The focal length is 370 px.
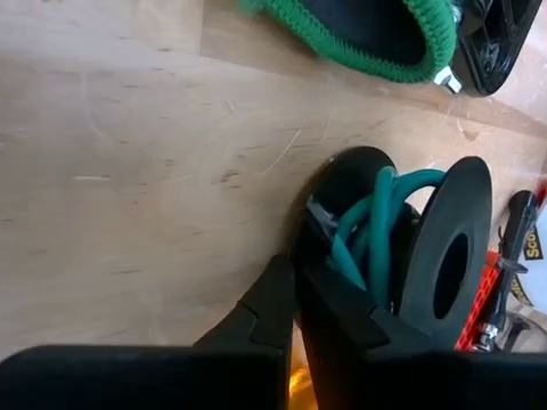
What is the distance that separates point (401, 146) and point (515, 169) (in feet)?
0.493

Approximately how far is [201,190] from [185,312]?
0.034 metres

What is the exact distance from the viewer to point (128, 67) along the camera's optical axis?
0.071 metres

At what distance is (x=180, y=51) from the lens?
7.7 cm

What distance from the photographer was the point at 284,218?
4.46 inches

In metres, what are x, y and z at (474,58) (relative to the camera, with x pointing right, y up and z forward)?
(0.078, 0.057, 0.148)

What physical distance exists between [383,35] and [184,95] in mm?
56

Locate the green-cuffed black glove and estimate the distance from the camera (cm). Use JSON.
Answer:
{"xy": [361, 27], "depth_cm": 9.6}

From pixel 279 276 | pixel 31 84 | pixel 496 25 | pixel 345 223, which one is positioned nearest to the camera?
pixel 31 84

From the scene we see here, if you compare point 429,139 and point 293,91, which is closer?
point 293,91

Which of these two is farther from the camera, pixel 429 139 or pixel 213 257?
pixel 429 139

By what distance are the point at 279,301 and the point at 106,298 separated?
40 millimetres

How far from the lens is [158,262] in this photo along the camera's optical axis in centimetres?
8.8

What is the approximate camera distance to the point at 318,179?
0.389 feet

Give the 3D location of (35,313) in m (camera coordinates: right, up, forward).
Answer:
(-0.048, -0.022, 0.071)

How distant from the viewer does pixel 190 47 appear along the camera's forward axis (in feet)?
0.259

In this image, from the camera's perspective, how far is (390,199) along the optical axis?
0.112 m

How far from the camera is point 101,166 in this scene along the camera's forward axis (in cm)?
7.3
